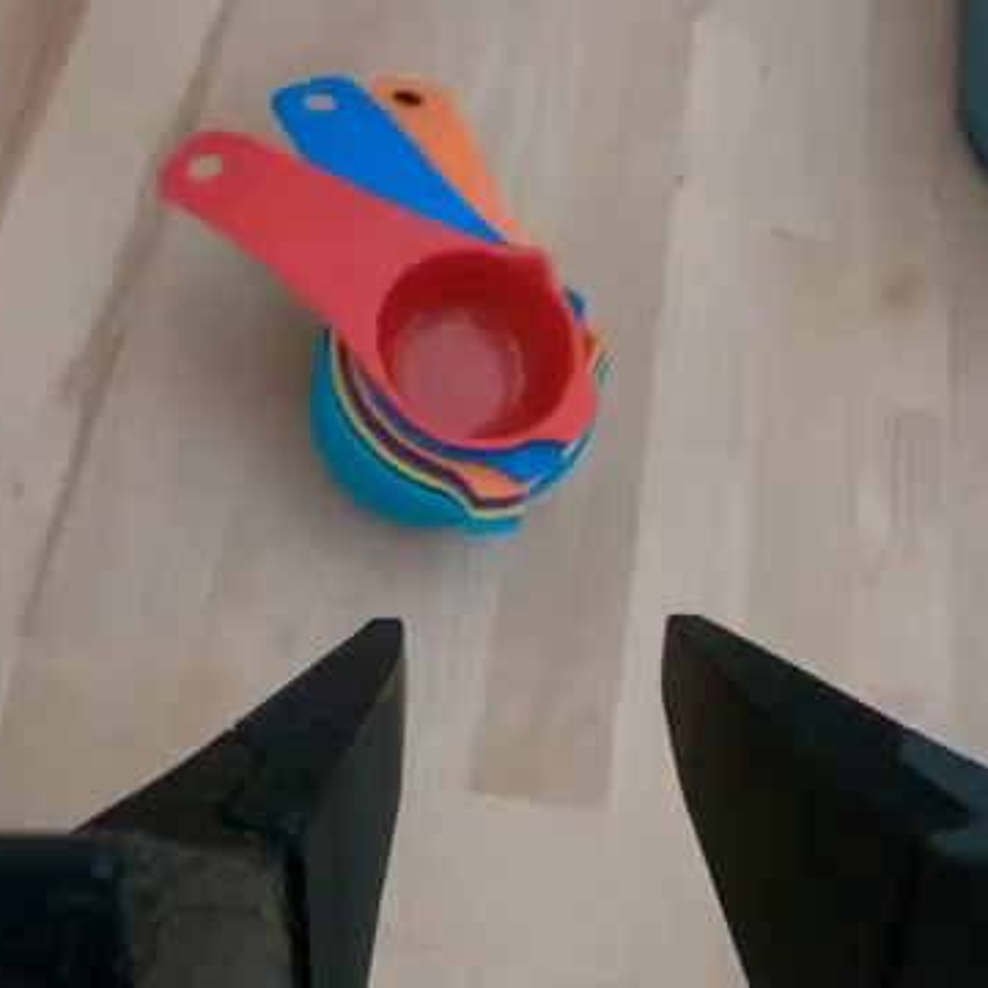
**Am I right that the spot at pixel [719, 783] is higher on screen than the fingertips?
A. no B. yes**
A. no

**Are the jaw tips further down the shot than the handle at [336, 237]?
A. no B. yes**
B. yes

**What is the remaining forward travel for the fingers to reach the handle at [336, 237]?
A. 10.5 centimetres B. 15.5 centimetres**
B. 15.5 centimetres

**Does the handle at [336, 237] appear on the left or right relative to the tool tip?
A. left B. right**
A. left

